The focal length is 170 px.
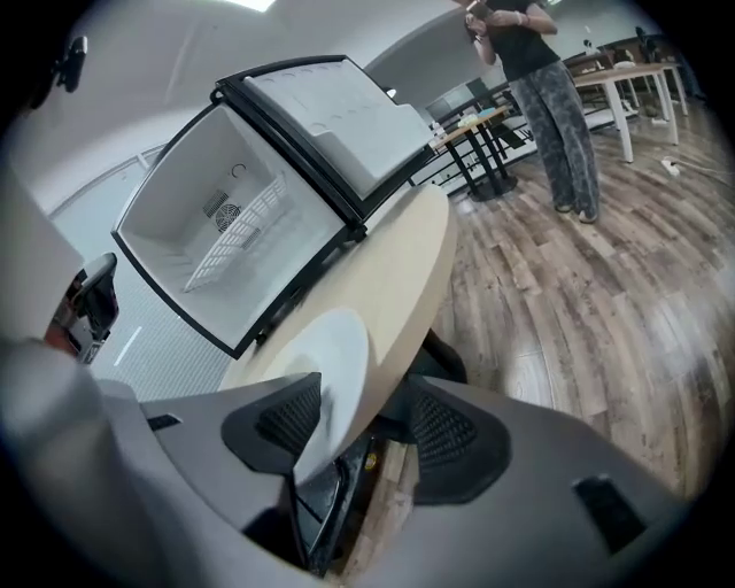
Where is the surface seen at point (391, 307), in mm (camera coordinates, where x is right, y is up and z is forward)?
(19, -11, 133)

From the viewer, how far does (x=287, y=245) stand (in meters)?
0.351

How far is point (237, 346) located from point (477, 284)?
1174 mm

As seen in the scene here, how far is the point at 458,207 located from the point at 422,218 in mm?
2020

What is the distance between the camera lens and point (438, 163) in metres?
2.018

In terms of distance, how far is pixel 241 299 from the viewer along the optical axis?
335 mm

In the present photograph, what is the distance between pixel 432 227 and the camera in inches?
6.86

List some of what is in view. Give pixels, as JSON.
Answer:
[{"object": "person", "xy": [534, 91]}, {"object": "wood floor", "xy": [597, 287]}]

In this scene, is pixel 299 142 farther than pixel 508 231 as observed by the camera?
No

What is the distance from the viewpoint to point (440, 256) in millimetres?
136

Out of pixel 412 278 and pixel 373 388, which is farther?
pixel 412 278

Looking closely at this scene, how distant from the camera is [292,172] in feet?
0.978

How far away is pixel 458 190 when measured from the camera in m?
2.035

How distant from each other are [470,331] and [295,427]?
0.950 m

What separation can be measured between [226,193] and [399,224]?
1.759 feet

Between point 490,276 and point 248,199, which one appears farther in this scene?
point 490,276

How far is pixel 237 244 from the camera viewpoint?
1.096ft

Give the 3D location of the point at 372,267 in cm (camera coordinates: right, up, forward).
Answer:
(0.7, 3.3, 21.3)
